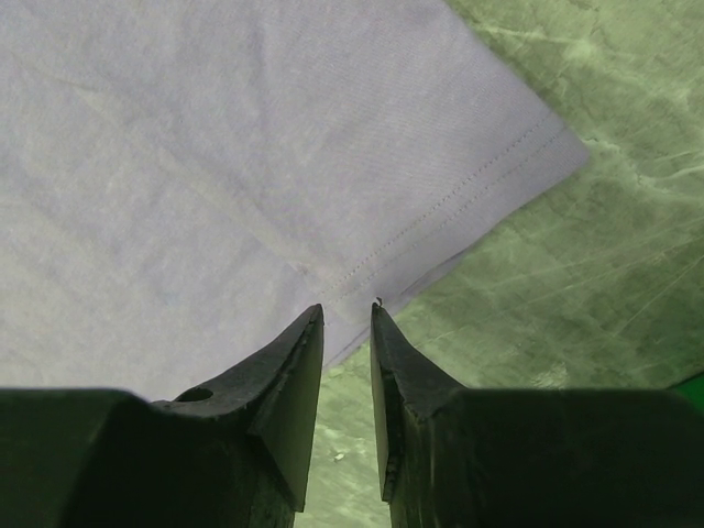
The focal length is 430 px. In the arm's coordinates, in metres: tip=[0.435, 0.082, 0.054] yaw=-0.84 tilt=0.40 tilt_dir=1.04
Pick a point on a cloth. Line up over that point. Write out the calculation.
Cloth: at (223, 165)
Where the gripper would land: (360, 263)
Offset right in the picture: about -0.054 m
Offset up in the picture: about 0.040 m
Picture right, in the arm's axes = (cos(yaw), sin(yaw)) = (cos(-0.84), sin(-0.84)) = (0.667, -0.745)
Picture up, in the arm's axes = (-sin(yaw), cos(yaw)) = (0.745, 0.667)
Move = offset right * picture right + offset up * picture up = -0.054 * (0.667, -0.745) + 0.040 * (0.745, 0.667) = (-0.006, 0.067) m
New position = tip + move = (0.435, 0.082) + (-0.006, 0.067) = (0.429, 0.149) m
Distance to move = sqrt((-0.006)^2 + 0.067^2) = 0.067 m
Lined up to begin with (within 0.02 m)? 0.067 >= 0.02, so no
